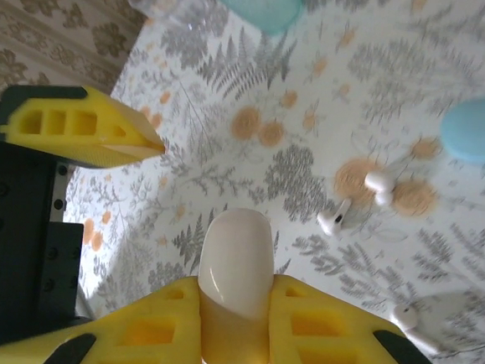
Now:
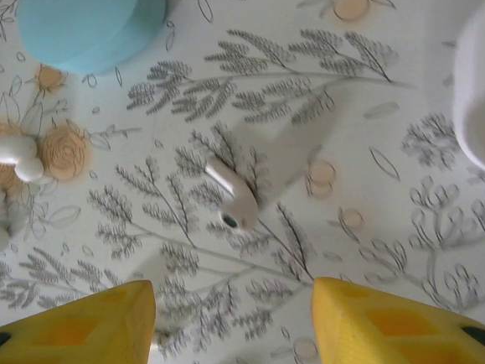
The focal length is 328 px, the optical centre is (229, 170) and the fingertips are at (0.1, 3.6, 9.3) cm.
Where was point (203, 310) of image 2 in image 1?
out of view
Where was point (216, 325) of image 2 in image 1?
out of view
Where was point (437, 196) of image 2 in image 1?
out of view
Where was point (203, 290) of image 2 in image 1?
out of view
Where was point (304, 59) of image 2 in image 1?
out of view
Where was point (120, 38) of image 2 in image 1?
out of view
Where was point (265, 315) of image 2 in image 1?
out of view
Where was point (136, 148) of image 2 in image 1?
[477, 219]
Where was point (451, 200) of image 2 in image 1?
out of view
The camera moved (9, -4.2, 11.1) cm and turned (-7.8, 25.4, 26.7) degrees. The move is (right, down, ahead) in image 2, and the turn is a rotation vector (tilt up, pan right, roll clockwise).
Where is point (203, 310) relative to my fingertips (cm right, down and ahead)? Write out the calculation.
In image 1: out of view, so can't triangulate
Depth ≈ 14.0 cm
Right of the camera = (x - centre x) × depth / focal length = (203 - 229) × 14.0 / 328 = -1.1 cm
Down from the camera = (y - centre y) × depth / focal length = (310 - 170) × 14.0 / 328 = 6.0 cm
From the fingertips = (right, down, depth) - fingertips = (-1.1, 6.0, 14.0) - (0.1, 3.6, 9.3) = (-1.2, 2.4, 4.7) cm
Between the fingers? no
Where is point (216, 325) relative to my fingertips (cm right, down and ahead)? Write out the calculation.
In image 1: out of view, so can't triangulate
Depth ≈ 13.9 cm
Right of the camera = (x - centre x) × depth / focal length = (216 - 229) × 13.9 / 328 = -0.6 cm
Down from the camera = (y - centre y) × depth / focal length = (325 - 170) × 13.9 / 328 = 6.6 cm
From the fingertips = (right, down, depth) - fingertips = (-0.6, 6.6, 13.9) - (0.1, 3.6, 9.3) = (-0.7, 3.0, 4.6) cm
Between the fingers? no
